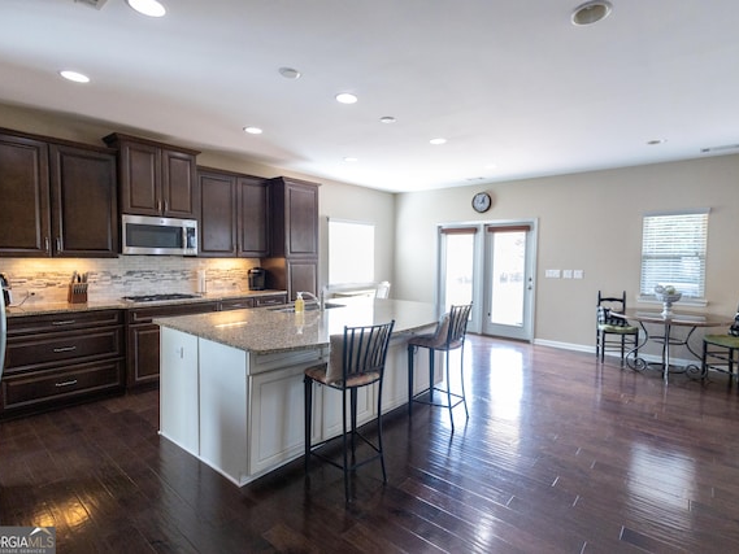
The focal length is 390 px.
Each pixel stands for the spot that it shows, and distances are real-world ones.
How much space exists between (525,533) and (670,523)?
2.65 ft

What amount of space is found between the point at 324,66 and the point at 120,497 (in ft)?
9.39

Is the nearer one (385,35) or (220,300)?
(385,35)

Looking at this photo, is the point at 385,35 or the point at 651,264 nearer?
the point at 385,35

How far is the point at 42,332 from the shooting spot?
3401 millimetres

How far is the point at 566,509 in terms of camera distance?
2.11 meters

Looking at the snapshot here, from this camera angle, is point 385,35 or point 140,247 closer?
point 385,35

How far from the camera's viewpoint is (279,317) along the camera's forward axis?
3223mm

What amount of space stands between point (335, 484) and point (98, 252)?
321cm

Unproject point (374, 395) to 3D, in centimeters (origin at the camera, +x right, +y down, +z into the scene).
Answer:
(5, 98, 322)

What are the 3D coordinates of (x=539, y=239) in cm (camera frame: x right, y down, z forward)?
(267, -59, 594)

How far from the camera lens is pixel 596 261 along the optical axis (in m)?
5.40

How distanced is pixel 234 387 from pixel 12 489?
1.35 m

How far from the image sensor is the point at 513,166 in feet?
17.2

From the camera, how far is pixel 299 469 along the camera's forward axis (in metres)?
2.56

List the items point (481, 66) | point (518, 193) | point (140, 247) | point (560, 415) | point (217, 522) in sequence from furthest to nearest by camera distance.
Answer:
point (518, 193) → point (140, 247) → point (560, 415) → point (481, 66) → point (217, 522)

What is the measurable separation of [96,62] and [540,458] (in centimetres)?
396

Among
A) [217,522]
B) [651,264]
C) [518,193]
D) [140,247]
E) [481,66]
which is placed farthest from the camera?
[518,193]

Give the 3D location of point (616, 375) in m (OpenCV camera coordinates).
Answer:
(2.91, 1.16, 4.43)

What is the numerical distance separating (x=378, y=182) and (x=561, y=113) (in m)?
3.65

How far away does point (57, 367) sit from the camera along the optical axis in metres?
3.49

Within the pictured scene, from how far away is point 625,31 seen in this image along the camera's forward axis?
2030 millimetres

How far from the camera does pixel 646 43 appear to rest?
2137 millimetres
